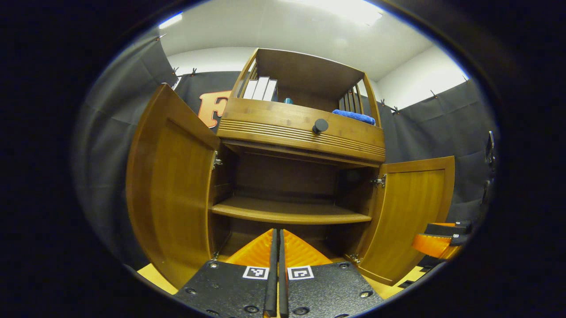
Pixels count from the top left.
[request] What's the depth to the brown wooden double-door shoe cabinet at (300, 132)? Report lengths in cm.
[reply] 39.3
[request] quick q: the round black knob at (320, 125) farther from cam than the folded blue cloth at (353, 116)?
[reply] No
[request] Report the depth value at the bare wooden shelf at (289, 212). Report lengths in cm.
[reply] 45.9
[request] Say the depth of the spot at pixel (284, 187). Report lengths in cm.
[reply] 68.6
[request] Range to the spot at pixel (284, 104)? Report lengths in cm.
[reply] 40.5
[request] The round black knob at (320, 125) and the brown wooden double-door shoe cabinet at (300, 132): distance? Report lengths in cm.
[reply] 6.0
